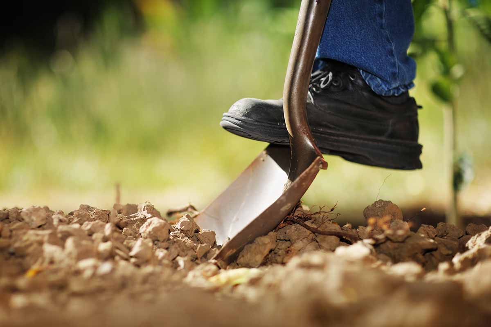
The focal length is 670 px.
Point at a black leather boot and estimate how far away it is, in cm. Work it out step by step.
Location: (341, 120)
Edge pixels: (231, 106), (417, 129)
Apparent size = √((417 − 231)² + (129 − 106)²) = 187 px
True size ≈ 27.9 cm
Depth = focal length × true size ÷ apparent size = 670 × 27.9 ÷ 187 = 100.0 cm
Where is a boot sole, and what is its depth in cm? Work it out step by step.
Location: (336, 144)
Edge pixels: (220, 123), (420, 161)
Apparent size = √((420 − 220)² + (161 − 123)²) = 204 px
True size ≈ 30.4 cm
Depth = focal length × true size ÷ apparent size = 670 × 30.4 ÷ 204 = 99.8 cm
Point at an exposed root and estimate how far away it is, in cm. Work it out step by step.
Location: (325, 232)
Edge pixels: (285, 219), (359, 239)
Apparent size = √((359 − 285)² + (239 − 219)²) = 77 px
True size ≈ 10.0 cm
Depth = focal length × true size ÷ apparent size = 670 × 10.0 ÷ 77 = 87.0 cm
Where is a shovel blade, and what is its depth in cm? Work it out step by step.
Location: (255, 201)
Edge pixels: (215, 257), (321, 158)
Apparent size = √((321 − 215)² + (257 − 158)²) = 145 px
True size ≈ 21.9 cm
Depth = focal length × true size ÷ apparent size = 670 × 21.9 ÷ 145 = 101.2 cm
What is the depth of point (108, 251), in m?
0.785
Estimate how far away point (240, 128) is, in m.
0.940
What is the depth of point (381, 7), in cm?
98.1
